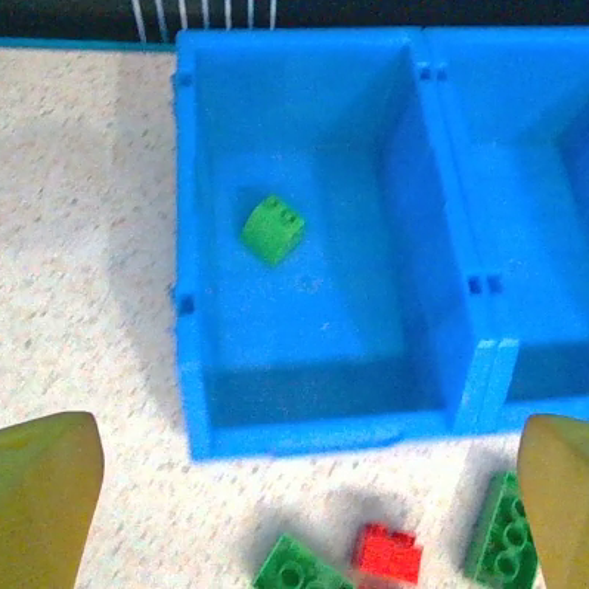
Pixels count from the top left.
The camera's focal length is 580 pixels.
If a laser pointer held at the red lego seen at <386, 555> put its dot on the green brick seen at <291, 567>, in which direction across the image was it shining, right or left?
left
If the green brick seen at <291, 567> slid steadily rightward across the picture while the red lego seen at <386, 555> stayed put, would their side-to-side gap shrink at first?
yes
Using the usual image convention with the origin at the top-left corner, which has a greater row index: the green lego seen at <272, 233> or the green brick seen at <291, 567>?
the green brick
